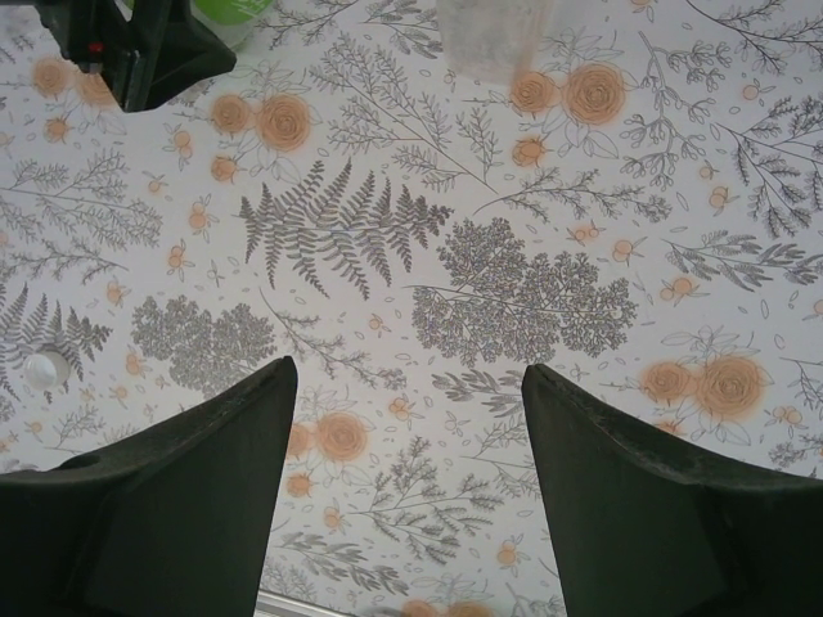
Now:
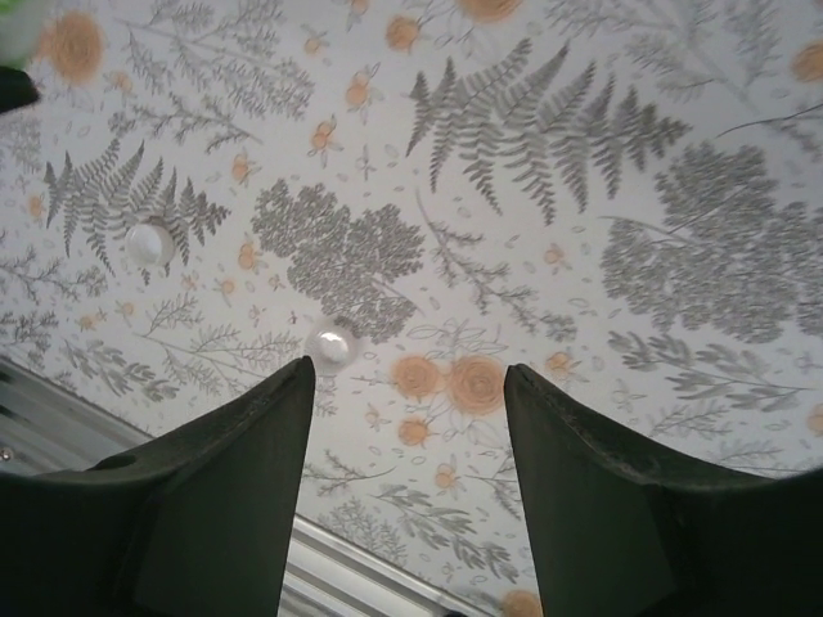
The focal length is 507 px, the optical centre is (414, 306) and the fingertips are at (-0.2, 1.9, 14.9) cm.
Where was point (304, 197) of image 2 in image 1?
[171, 308]
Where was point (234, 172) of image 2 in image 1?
[109, 297]
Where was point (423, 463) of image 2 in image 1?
[312, 509]
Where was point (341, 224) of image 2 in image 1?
[205, 325]
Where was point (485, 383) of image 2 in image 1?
[346, 434]
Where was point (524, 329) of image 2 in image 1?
[366, 385]
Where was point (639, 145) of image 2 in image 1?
[419, 228]
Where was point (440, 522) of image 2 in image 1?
[337, 557]
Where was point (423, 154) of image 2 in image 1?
[259, 260]
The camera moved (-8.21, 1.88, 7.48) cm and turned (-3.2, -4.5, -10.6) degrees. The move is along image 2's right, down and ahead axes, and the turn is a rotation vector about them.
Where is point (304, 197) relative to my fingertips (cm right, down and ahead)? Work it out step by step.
In image 1: (171, 308)
Lens distortion: small
With the camera's turn undone = (171, 308) rotated by (3.2, 4.5, 10.6) degrees = (223, 240)
Disparity in x = 223 − 304 = -81 px
Pixels from centre = 223 − 414 = -191 px
Depth = (focal length × move right − pixels from centre × move ahead) ÷ disparity = (507 × (-8.21) − (-191) × 7.48) ÷ (-81) = (-4162.47 − (-1428.68)) ÷ (-81) = -2733.79 ÷ (-81) = 33.8 cm
Right of the camera = (x − centre x) × depth ÷ focal length = (304 − 414) × 33.8 ÷ 507 = -7.3 cm
Down from the camera = (y − centre y) × depth ÷ focal length = (197 − 306) × 33.8 ÷ 507 = -7.3 cm
From the fingertips = (right, down, depth) − fingertips = (-7.3, -7.3, 33.8) − (-0.2, 1.9, 14.9) = (-7.1, -9.2, 18.9) cm
If I closed now, would that point be between the fingertips? no
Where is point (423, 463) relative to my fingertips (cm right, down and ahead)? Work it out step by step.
In image 1: (312, 509)
Lens distortion: small
With the camera's turn undone = (312, 509) rotated by (3.2, 4.5, 10.6) degrees = (323, 457)
Disparity in x = 323 − 423 = -100 px
Pixels from centre = 323 − 414 = -91 px
Depth = (focal length × move right − pixels from centre × move ahead) ÷ disparity = (507 × (-8.21) − (-91) × 7.48) ÷ (-100) = (-4162.47 − (-680.68)) ÷ (-100) = -3481.79 ÷ (-100) = 34.8 cm
Right of the camera = (x − centre x) × depth ÷ focal length = (423 − 414) × 34.8 ÷ 507 = 0.6 cm
Down from the camera = (y − centre y) × depth ÷ focal length = (463 − 306) × 34.8 ÷ 507 = 10.8 cm
From the fingertips = (right, down, depth) − fingertips = (0.6, 10.8, 34.8) − (-0.2, 1.9, 14.9) = (0.8, 8.9, 19.9) cm
If I closed now, would that point be between the fingertips? no
